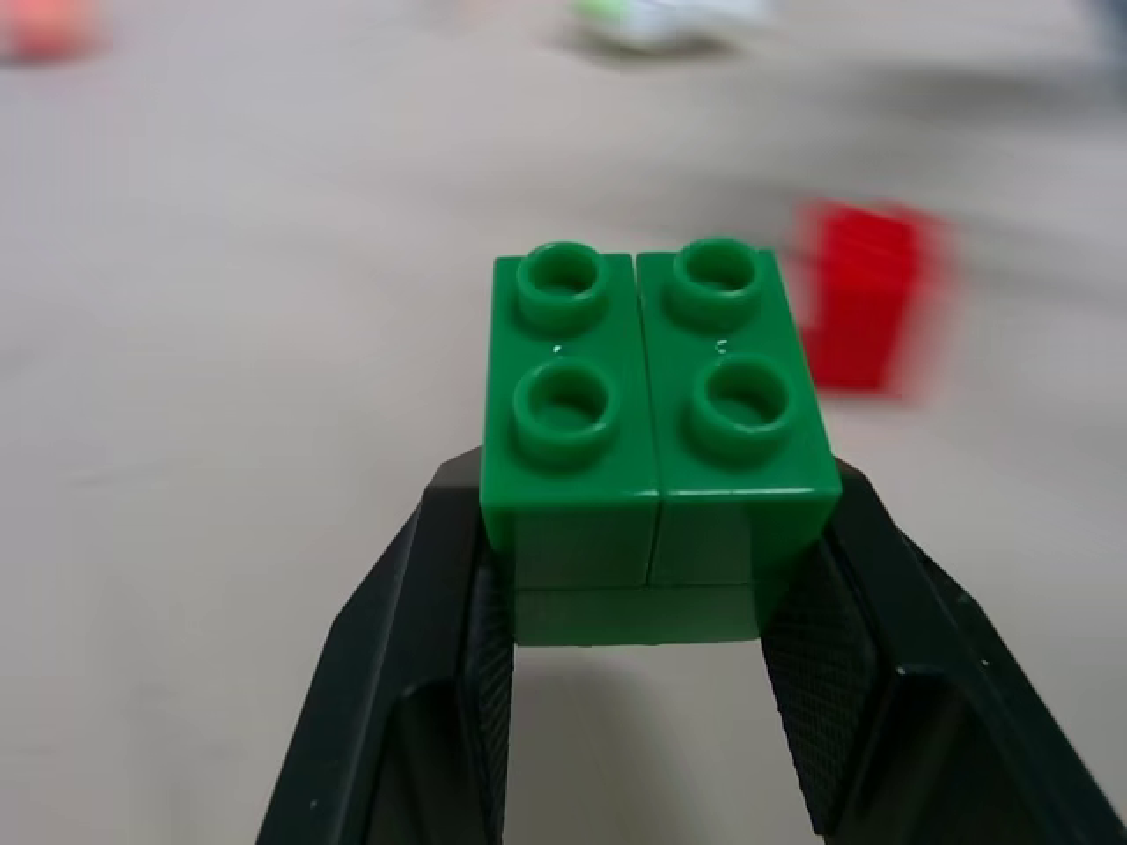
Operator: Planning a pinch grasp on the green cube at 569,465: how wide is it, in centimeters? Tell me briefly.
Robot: The real-world width of the green cube at 569,465 is close to 1.7 cm.
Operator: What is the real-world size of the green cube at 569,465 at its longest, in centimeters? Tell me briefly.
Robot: The object referred to as the green cube at 569,465 is roughly 3.9 cm long.
